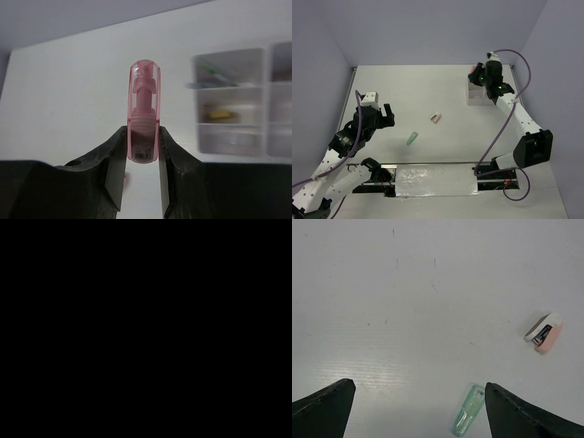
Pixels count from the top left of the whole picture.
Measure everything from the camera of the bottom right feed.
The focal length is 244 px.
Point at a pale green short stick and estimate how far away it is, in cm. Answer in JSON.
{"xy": [468, 410], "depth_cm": 36.8}
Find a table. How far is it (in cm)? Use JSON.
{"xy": [415, 283], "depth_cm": 40.1}
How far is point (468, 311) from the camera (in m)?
0.406
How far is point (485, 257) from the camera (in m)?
0.427
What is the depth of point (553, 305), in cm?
42.9
